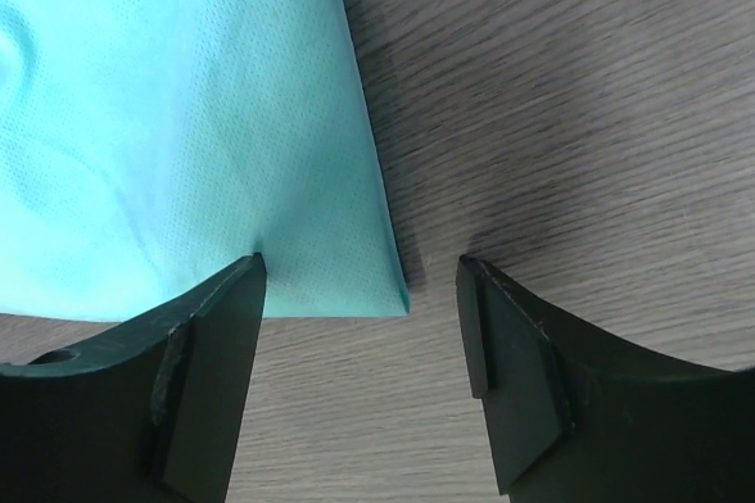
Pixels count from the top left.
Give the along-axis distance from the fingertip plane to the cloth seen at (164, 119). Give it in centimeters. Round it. About 3 cm along the axis.
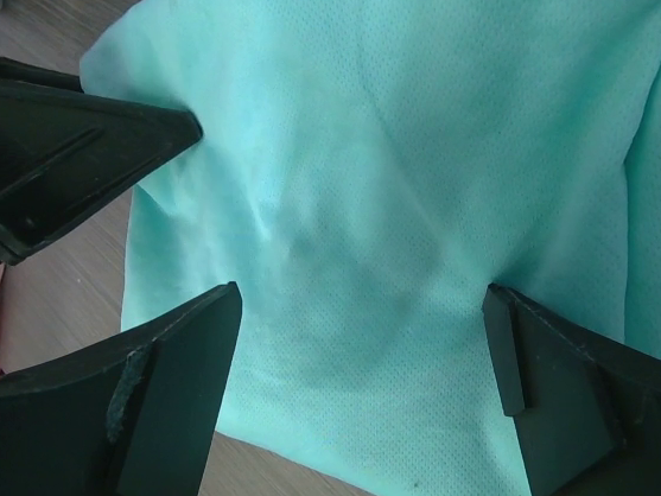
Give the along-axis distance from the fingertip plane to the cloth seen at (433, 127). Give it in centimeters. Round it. About 3 cm along the axis.
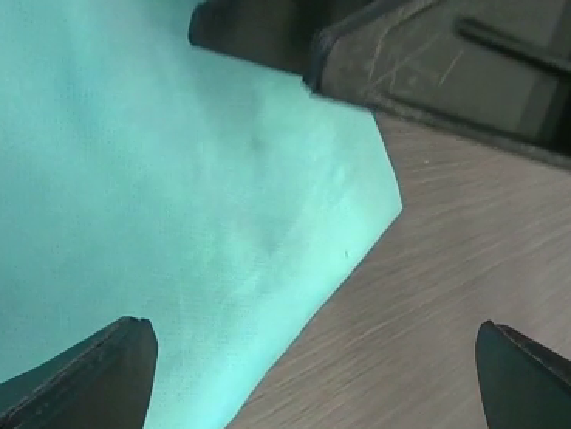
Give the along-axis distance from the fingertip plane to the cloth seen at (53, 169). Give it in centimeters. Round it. About 5 cm along the axis.
